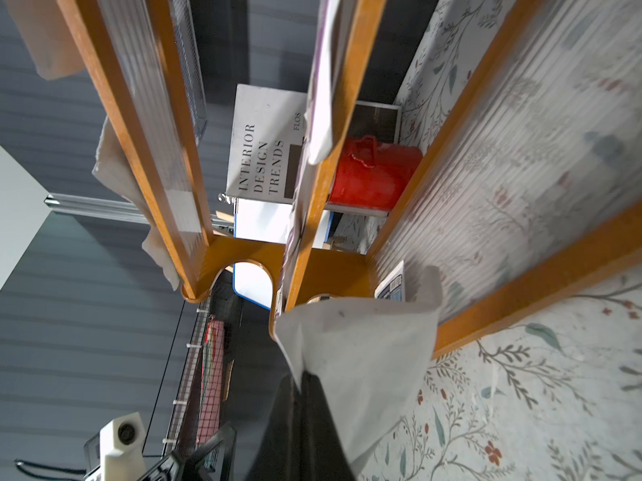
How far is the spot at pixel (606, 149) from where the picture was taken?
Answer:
6.4 inches
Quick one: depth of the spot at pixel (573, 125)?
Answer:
7.2 inches
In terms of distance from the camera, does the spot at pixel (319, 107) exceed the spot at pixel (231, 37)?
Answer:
no
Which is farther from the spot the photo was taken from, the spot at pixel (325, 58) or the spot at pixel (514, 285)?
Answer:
the spot at pixel (514, 285)
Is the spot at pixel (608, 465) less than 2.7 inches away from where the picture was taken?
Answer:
no
